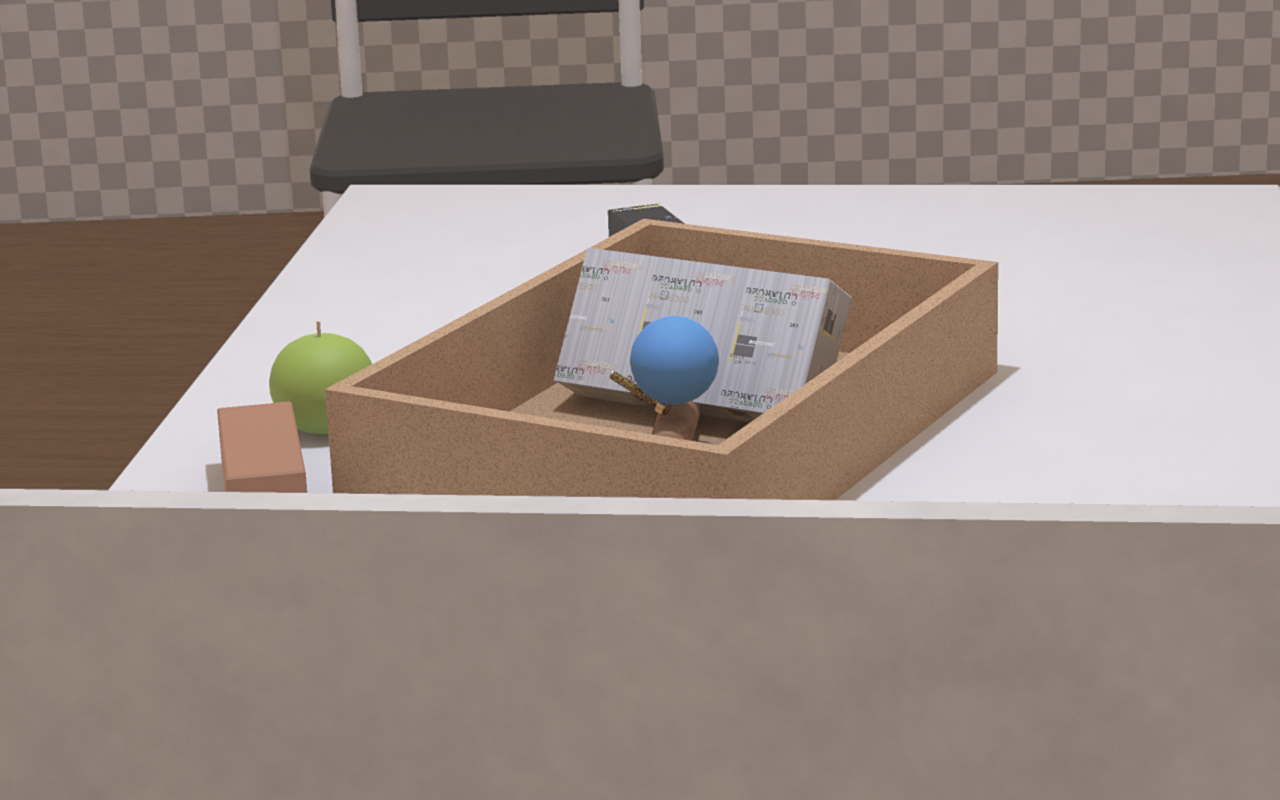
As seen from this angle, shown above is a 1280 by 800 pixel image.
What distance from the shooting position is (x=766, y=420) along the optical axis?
1.592 meters

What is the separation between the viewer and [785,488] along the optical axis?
5.302 feet

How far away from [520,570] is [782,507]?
0.120 m

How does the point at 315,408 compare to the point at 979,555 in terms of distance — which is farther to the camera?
the point at 315,408

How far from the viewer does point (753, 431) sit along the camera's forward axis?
157.6 cm

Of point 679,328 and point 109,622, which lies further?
point 679,328

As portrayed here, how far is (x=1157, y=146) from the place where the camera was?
5084 mm

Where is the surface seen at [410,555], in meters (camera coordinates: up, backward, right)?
(-0.069, -1.292, -0.102)

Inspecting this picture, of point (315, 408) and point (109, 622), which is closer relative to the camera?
point (109, 622)

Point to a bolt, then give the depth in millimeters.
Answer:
[640, 393], 1748 millimeters

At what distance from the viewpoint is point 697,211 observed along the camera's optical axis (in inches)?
89.01

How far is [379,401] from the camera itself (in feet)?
5.408

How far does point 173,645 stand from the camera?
1321mm

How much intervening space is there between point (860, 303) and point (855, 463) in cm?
22.9

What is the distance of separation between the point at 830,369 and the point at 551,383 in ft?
0.869

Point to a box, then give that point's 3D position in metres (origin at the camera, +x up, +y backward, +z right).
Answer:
(730, 303), at (0.059, -1.782, 0.056)

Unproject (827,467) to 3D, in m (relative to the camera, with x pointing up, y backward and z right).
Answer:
(-0.039, -1.663, 0.108)

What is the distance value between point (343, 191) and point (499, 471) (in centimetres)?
198.1

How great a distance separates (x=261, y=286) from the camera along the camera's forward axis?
15.321 ft
